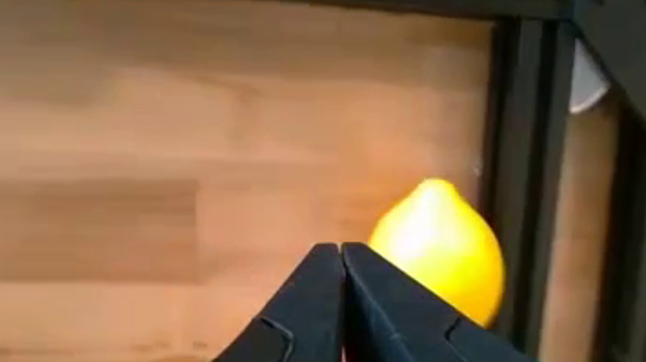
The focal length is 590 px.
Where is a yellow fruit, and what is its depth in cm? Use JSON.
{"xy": [432, 237], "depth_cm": 17.7}
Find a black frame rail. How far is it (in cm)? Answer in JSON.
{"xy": [641, 10], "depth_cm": 18.8}
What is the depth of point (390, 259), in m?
0.181
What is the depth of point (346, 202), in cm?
20.4
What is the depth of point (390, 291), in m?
0.082
